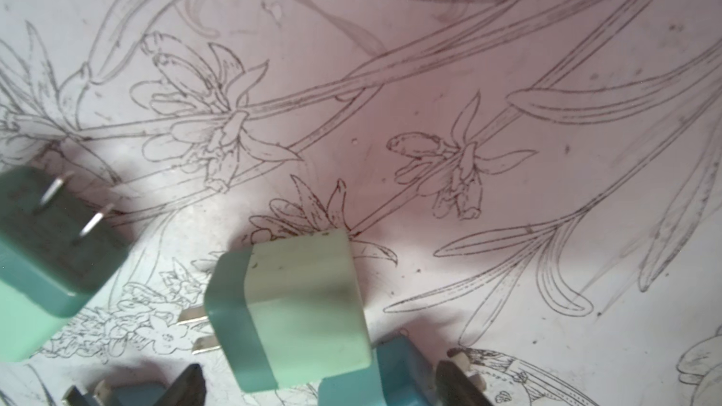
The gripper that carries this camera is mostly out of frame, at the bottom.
**Question:** Given the gripper's current pointing direction, how far ahead of the fingertips is the two-tone mint plug seen at (281, 309)?
**Answer:** 0.9 cm

**Question:** tell me up or down in the wrist image to point at the two-tone mint plug seen at (281, 309)
**Answer:** up

**Question:** What's the sideways correction so the jaws line up with the two-tone mint plug seen at (281, 309)?
**Answer:** 1.2 cm to the left

